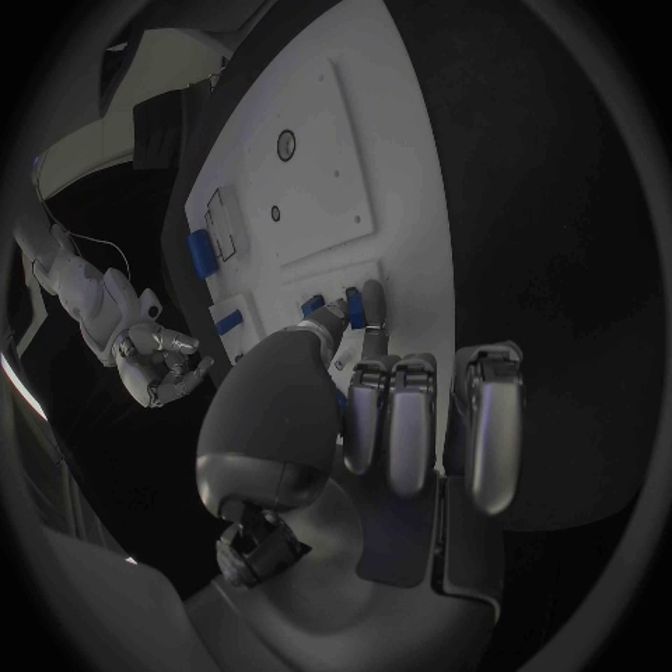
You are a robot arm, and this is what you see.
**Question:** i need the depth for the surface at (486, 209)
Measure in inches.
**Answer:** The camera is 3.5 inches from the surface at (486, 209).

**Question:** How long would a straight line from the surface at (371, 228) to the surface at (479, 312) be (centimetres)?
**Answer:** Looks like 9.2 centimetres.

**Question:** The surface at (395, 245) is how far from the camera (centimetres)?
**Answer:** It's about 12.5 centimetres away.

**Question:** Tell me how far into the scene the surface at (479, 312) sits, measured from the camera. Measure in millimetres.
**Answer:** About 115 millimetres.

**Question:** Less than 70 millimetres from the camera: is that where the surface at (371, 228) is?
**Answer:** No

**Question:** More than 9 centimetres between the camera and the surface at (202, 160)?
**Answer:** Yes

